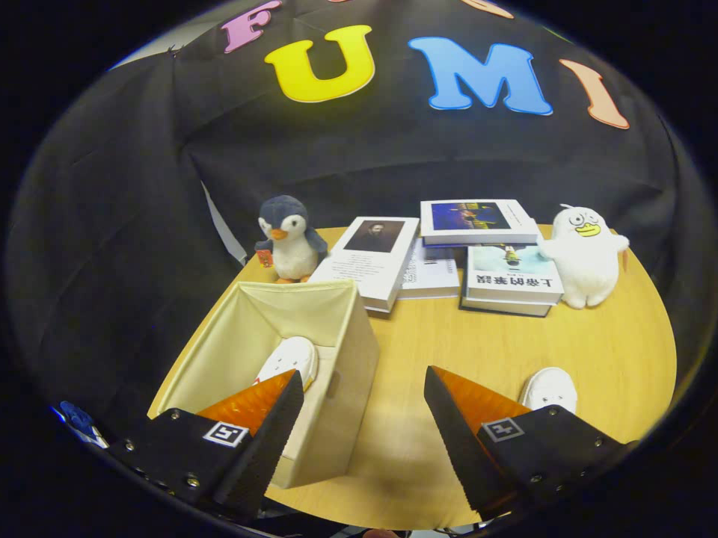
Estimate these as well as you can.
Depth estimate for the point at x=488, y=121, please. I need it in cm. 46.3 centimeters
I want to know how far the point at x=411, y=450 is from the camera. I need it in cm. 23.4 centimeters
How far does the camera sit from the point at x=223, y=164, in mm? 756 millimeters
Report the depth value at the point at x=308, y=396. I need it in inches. 13.1 inches
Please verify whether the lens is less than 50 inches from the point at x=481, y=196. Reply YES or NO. YES
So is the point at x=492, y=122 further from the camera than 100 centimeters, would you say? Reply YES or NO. NO
